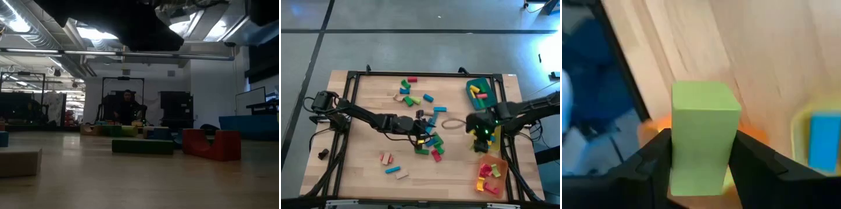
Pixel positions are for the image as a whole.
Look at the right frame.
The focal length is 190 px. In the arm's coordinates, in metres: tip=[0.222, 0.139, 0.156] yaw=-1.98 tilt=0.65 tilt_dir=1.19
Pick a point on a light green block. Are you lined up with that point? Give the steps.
Light green block: pixel (704, 136)
Where the gripper would land if lowered straight down: (699, 135)
Gap right in the image ≈ 0.013 m
Gap up in the image ≈ 0.011 m
Image right, in the arm's axes = (cos(yaw), sin(yaw)) = (cos(-1.98), sin(-1.98)) = (-0.398, -0.917)
Image up, in the arm's axes = (-sin(yaw), cos(yaw)) = (0.917, -0.398)
Move = gap right × image right + gap up × image up = 0.013 × (-0.398, -0.917) + 0.011 × (0.917, -0.398) = (0.005, -0.016) m
New position = tip + move = (0.222, 0.139) + (0.005, -0.016) = (0.227, 0.123) m
Distance to move = √(0.005² + (-0.016)²) = 0.017 m
Lined up (within 0.02 m)? 0.017 < 0.02, so yes
